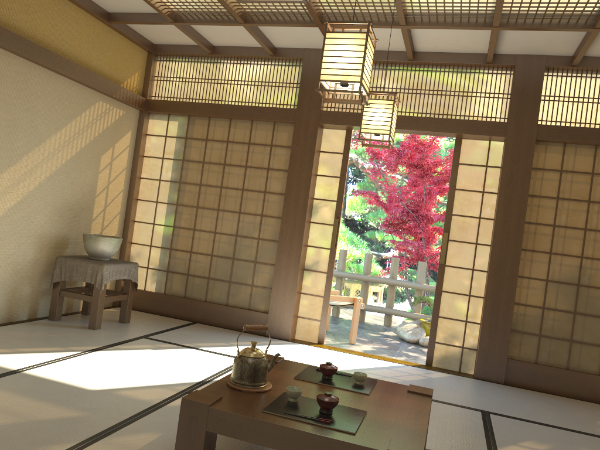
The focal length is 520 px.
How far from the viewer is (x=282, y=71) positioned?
5515 mm

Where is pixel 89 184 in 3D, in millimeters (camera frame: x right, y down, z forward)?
(-2125, -406, 5256)

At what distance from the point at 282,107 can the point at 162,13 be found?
148cm

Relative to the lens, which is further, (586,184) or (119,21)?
(119,21)

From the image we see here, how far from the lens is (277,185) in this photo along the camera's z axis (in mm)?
5467

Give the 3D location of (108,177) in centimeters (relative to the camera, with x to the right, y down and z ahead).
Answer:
(-203, -51, 552)

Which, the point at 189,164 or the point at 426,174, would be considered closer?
the point at 189,164

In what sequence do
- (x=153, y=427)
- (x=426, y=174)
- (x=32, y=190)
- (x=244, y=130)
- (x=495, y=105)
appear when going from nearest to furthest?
(x=153, y=427)
(x=32, y=190)
(x=495, y=105)
(x=244, y=130)
(x=426, y=174)

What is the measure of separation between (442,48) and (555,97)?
3.67 ft

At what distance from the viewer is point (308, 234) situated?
5.42 m

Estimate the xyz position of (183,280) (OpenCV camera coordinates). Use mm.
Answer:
(-1281, 610, 5722)

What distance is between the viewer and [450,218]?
16.6ft

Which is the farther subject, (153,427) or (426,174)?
(426,174)

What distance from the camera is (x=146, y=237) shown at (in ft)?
19.3

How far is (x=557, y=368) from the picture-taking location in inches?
180

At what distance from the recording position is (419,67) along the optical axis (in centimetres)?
510

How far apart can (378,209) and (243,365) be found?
360 inches

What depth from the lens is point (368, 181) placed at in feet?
37.2

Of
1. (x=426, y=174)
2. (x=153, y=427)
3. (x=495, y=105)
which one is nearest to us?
(x=153, y=427)

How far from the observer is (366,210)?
1133 centimetres

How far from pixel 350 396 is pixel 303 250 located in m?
2.84

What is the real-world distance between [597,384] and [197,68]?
5.03 m

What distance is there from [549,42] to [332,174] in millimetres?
2286
